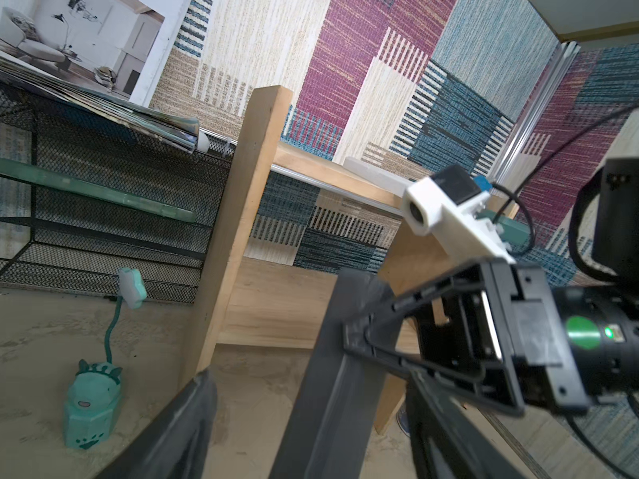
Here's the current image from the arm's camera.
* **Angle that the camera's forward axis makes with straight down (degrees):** 73
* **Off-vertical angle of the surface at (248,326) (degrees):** 86
